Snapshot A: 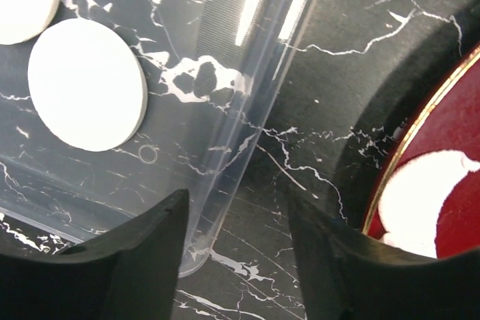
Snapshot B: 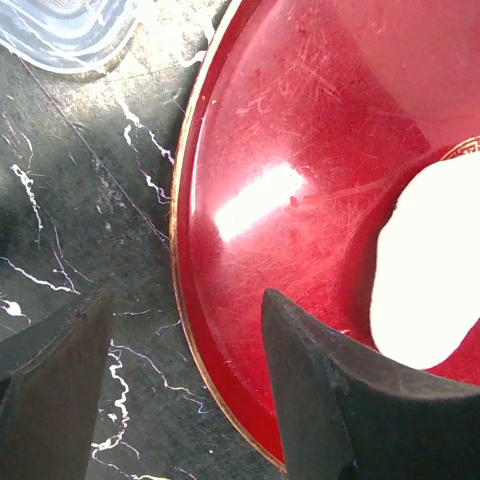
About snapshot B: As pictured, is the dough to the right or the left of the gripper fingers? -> Right.
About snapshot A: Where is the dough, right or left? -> Left.
